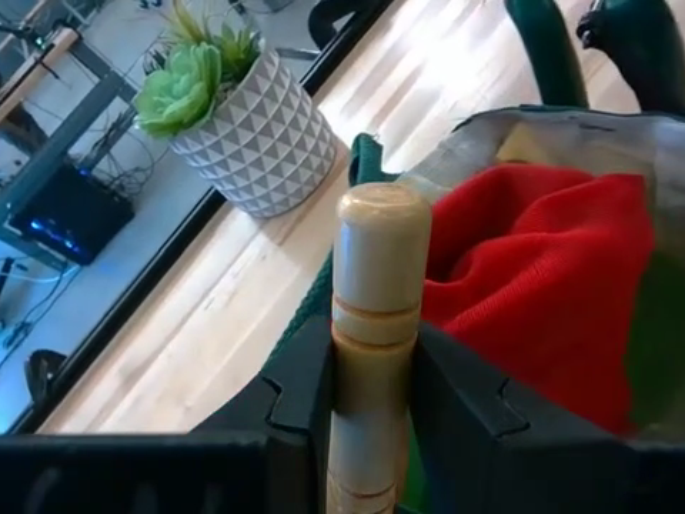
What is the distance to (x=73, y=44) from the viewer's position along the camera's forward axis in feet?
8.42

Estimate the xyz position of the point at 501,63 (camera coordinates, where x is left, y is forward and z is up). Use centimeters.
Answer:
(-14.0, 41.5, 17.1)

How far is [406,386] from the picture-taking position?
9.0 cm

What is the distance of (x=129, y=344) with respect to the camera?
0.50 metres

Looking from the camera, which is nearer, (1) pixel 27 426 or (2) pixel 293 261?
(2) pixel 293 261

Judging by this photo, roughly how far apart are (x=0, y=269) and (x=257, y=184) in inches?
147.50

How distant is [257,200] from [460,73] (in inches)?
8.93

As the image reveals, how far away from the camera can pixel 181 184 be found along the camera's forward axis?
8.849ft

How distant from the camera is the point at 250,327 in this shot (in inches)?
16.04

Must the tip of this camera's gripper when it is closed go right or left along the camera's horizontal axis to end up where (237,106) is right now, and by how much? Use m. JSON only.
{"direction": "left", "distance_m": 0.093}

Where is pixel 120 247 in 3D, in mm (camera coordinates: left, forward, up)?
(1329, 2699, 56)

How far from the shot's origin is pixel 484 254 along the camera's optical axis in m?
0.14

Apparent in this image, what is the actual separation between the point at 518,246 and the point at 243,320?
0.32 meters

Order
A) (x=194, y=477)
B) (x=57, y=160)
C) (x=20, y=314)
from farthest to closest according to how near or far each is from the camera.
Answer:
(x=20, y=314), (x=57, y=160), (x=194, y=477)

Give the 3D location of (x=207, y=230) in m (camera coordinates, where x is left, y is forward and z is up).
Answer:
(0.160, 0.540, 0.031)

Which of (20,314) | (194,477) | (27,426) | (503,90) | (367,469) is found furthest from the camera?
(20,314)

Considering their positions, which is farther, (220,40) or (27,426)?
(27,426)

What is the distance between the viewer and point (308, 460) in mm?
57

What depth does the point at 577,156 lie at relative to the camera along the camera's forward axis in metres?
0.15

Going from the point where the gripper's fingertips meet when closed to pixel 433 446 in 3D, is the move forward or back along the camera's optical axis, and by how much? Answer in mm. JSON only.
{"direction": "back", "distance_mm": 33}

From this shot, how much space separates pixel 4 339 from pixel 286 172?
3.35 meters

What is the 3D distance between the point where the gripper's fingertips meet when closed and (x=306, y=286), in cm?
29.2

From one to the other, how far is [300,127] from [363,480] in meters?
0.37

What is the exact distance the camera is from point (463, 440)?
6.5cm

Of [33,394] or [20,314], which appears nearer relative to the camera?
[33,394]

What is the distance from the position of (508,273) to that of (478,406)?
0.257ft

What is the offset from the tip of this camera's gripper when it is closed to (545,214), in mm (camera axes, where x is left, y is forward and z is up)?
(-56, 31, 33)
